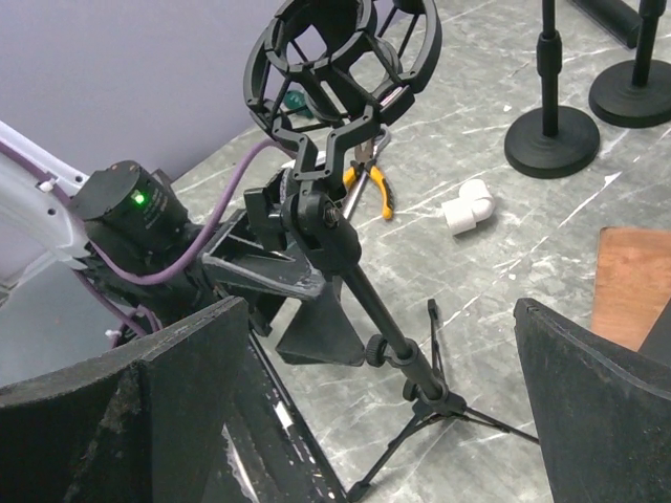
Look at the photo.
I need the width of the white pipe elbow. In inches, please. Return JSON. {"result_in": 2.2}
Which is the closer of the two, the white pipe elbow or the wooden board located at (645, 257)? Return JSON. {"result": "wooden board"}
